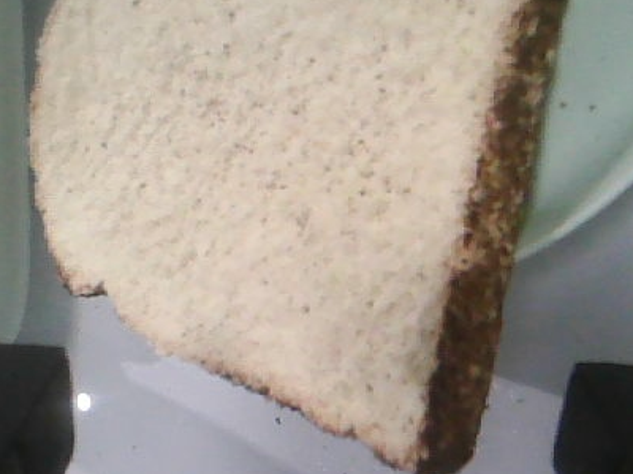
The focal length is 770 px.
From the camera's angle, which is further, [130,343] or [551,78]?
[130,343]

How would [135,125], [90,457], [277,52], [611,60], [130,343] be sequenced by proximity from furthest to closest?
[90,457]
[130,343]
[135,125]
[277,52]
[611,60]

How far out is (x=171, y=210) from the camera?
189mm

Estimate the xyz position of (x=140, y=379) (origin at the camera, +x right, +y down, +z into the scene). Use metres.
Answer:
(-0.061, 0.050, 0.270)

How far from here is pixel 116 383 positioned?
0.28 meters

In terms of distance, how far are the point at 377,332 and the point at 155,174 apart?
7.5cm

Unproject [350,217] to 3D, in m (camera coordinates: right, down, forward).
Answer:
(0.007, -0.004, 0.157)

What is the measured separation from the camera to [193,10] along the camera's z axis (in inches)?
7.31

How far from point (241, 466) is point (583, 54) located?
0.16 metres

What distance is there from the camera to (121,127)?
19.8 cm

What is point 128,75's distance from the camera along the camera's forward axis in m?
0.20

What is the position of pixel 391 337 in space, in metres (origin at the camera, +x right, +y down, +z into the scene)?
(0.014, 0.019, 0.147)

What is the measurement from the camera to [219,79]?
0.594 ft

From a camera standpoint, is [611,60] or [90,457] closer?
[611,60]

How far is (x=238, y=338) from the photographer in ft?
0.57

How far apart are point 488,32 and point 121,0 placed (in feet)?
0.33

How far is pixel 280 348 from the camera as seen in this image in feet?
0.54

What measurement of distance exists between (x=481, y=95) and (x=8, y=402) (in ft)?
0.31

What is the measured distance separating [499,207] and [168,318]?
3.46 inches

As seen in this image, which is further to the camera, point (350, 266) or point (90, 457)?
point (90, 457)

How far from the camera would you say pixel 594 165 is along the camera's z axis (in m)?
0.15

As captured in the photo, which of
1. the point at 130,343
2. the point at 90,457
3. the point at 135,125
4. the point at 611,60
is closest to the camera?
the point at 611,60

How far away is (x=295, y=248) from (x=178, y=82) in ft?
0.18
